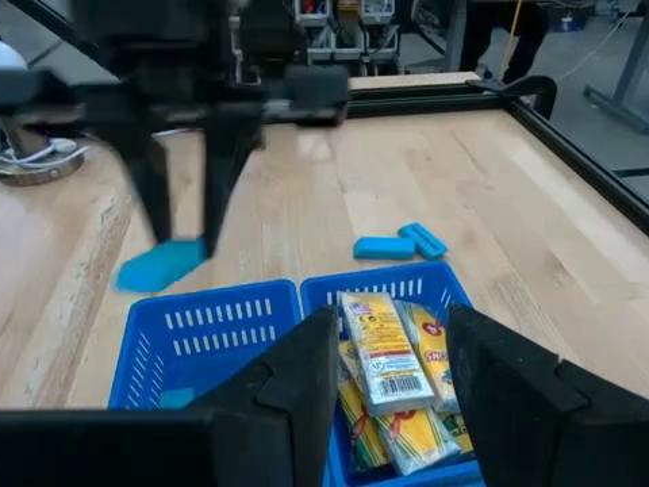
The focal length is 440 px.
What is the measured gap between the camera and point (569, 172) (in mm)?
546

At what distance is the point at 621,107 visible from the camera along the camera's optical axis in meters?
2.74

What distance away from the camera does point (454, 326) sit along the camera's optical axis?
0.317 feet

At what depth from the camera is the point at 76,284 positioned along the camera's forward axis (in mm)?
413

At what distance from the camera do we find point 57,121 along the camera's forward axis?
0.760 ft

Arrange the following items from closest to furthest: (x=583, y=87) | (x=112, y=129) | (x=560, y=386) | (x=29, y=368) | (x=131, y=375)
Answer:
(x=560, y=386) < (x=112, y=129) < (x=131, y=375) < (x=29, y=368) < (x=583, y=87)

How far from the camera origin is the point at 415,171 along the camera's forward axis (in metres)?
0.56

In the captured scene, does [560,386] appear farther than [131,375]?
No

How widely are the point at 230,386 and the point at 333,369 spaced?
1.19 inches

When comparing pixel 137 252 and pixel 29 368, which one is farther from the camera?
pixel 137 252

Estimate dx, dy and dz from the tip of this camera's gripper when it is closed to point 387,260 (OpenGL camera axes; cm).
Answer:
(4.5, 0.3, -31.5)

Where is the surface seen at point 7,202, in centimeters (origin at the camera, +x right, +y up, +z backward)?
(-37.3, 4.9, -53.2)

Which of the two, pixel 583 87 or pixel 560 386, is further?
pixel 583 87

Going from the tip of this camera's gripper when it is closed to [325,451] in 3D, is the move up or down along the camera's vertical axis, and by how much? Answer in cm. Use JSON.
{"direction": "down", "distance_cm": 2.1}

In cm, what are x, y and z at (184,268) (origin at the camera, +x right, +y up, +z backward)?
(-7.3, -1.3, -23.4)

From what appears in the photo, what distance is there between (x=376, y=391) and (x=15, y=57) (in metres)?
0.55

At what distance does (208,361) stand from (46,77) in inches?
8.37

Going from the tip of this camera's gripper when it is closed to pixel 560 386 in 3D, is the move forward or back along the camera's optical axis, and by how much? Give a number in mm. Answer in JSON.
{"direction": "back", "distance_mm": 46}

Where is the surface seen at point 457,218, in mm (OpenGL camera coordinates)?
(148, 28, -475)

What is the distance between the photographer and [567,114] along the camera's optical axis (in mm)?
2831

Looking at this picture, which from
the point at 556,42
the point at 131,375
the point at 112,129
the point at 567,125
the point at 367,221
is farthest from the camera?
the point at 556,42

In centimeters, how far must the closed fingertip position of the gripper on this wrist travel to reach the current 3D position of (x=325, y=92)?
15.1

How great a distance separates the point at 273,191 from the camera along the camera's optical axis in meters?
0.53

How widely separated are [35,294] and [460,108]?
633 mm

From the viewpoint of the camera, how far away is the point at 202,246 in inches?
9.33

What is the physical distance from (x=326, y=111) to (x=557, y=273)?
11.58 inches

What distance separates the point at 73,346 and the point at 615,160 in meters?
2.71
